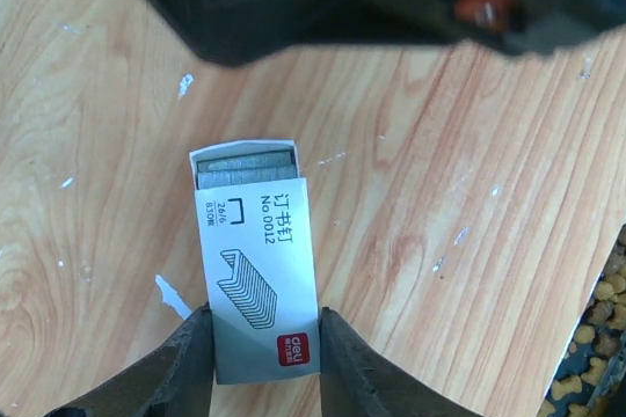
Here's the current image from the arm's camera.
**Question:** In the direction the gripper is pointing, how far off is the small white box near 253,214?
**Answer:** 13 mm

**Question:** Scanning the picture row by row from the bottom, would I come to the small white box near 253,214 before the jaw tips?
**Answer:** no

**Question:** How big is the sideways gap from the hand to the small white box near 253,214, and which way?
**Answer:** left: 4 mm

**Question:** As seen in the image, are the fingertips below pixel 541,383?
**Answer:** no

